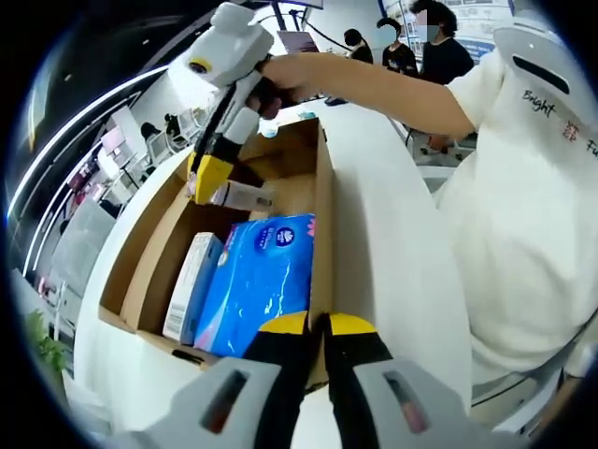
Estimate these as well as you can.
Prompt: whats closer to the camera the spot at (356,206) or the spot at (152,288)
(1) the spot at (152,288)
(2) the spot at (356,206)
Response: (1) the spot at (152,288)

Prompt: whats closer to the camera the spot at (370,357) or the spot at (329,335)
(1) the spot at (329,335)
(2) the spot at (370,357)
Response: (2) the spot at (370,357)

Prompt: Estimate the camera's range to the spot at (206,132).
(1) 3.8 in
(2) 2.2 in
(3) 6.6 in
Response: (3) 6.6 in

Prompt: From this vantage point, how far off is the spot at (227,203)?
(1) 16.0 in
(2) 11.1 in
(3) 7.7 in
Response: (3) 7.7 in

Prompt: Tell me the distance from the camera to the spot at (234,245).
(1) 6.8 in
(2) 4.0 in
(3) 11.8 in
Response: (1) 6.8 in

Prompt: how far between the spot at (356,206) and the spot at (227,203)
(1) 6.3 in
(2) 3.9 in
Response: (1) 6.3 in

